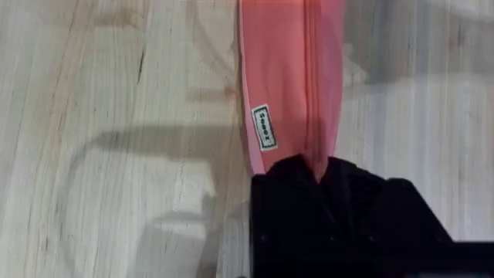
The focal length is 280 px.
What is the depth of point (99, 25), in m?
0.26
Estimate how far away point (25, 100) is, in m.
0.25
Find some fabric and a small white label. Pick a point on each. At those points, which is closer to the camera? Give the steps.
Fabric: pixel (290, 28), depth ≈ 19.5 cm
Small white label: pixel (268, 144), depth ≈ 22.4 cm
Comparison: 19.5 < 22.4
Closer to the camera: fabric
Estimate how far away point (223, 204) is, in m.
0.26
